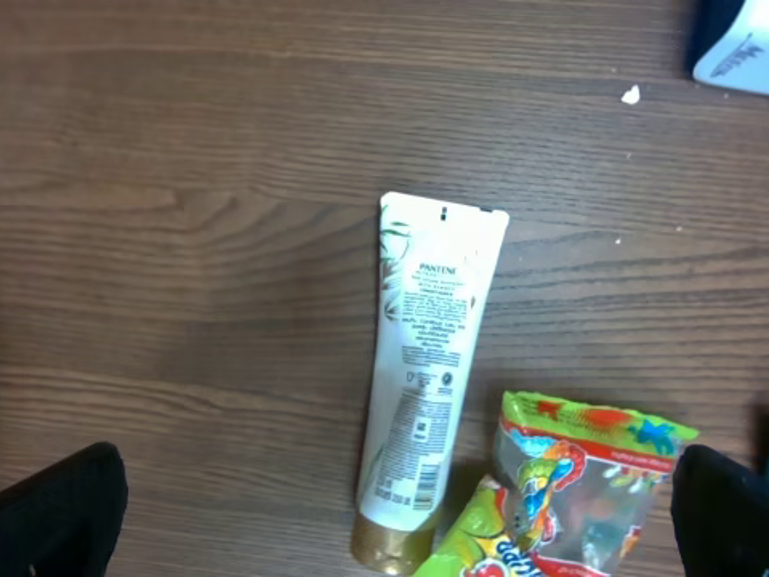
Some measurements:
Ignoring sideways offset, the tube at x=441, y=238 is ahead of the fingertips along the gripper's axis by twenty-two centimetres.
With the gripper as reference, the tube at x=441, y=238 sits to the right.
